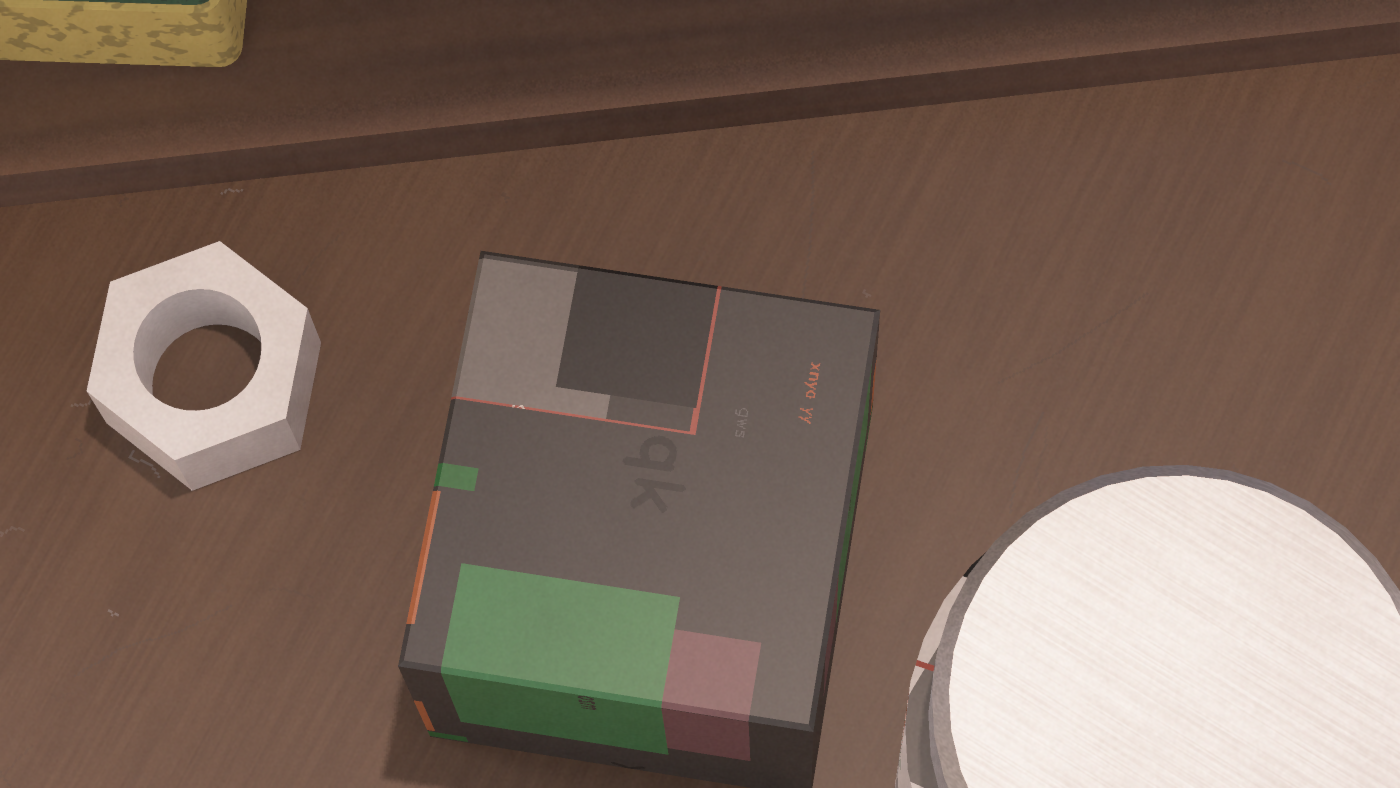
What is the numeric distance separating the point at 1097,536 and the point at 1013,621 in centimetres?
1.5

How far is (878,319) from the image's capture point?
1.653 feet

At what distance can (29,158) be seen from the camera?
0.55 meters

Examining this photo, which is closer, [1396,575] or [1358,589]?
[1358,589]

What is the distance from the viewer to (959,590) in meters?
0.44

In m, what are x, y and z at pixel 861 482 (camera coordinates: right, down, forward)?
(0.026, 0.014, 0.546)

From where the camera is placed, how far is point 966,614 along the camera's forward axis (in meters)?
0.42

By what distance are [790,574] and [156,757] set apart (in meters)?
0.11

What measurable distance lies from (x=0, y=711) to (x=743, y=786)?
0.388 feet

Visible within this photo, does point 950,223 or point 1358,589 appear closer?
point 1358,589

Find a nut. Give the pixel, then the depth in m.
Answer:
(178,310), 0.547 m

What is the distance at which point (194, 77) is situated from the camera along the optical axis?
21.90 inches

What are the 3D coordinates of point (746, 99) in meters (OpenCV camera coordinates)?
(0.008, -0.048, 0.555)

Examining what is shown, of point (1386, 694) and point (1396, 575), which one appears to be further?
point (1396, 575)

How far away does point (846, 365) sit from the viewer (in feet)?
1.64

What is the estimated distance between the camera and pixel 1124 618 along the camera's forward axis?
418mm

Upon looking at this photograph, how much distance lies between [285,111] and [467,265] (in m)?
0.04

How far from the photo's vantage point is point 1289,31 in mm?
554
